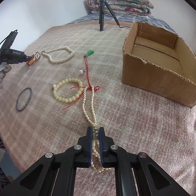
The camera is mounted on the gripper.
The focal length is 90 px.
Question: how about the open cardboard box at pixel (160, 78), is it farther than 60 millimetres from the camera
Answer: Yes

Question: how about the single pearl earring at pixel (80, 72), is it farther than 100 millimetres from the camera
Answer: Yes

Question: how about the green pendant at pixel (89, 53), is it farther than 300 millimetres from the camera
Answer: No

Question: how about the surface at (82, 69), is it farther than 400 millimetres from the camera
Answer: No

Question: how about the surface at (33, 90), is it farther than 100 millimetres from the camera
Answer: Yes

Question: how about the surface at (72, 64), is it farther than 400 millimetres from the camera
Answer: No

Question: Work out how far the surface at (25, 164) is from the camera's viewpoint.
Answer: Around 103 millimetres

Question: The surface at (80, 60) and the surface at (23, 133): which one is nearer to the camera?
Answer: The surface at (23, 133)

